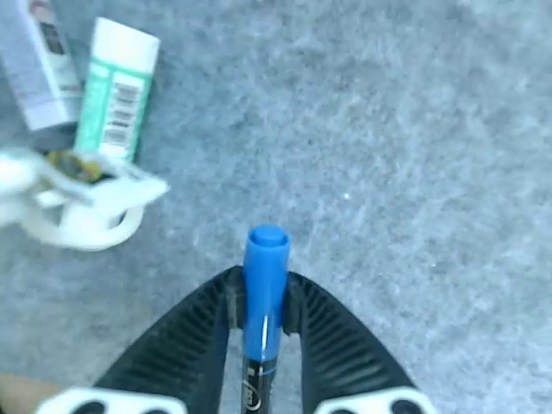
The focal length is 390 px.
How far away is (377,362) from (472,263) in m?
0.084

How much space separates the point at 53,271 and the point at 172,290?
0.172ft

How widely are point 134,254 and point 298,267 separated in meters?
0.069

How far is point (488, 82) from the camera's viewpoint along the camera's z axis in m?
0.134

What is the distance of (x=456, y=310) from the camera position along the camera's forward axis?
0.519ft

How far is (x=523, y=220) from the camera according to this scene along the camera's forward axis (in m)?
0.146

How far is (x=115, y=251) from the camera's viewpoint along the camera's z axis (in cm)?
16.4

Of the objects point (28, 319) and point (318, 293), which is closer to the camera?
point (318, 293)

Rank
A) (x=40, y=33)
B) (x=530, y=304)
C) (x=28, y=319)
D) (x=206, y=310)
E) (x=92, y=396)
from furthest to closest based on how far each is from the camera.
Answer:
1. (x=28, y=319)
2. (x=530, y=304)
3. (x=40, y=33)
4. (x=206, y=310)
5. (x=92, y=396)

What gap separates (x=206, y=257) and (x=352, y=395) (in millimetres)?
96

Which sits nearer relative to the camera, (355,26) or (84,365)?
(355,26)

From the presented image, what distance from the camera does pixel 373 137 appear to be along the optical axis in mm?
141

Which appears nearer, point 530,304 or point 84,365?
point 530,304

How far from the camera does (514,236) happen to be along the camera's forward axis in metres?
0.148

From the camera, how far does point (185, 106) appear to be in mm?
144

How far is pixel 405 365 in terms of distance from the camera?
167 millimetres

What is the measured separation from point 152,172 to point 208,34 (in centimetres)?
5.6

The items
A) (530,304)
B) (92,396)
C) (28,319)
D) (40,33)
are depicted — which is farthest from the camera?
(28,319)

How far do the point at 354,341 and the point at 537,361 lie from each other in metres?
0.115

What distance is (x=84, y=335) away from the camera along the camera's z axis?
0.581ft

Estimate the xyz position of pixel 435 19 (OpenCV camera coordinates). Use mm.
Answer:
(49, -62, 130)

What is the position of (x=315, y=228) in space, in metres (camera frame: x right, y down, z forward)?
(0.011, 0.009, 0.153)

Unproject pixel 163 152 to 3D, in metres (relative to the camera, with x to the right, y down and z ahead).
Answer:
(-0.047, -0.021, 0.150)
